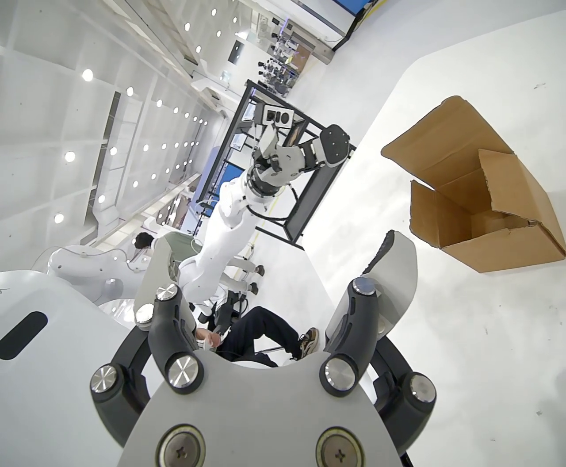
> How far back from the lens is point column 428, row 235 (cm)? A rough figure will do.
23 centimeters
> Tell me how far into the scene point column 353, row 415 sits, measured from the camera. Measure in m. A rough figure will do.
0.05 meters
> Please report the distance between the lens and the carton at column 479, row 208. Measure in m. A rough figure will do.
0.25 meters
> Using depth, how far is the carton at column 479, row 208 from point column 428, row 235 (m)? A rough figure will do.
0.10 meters
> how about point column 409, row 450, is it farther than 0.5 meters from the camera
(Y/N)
N
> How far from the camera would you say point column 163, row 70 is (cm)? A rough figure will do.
442 centimeters
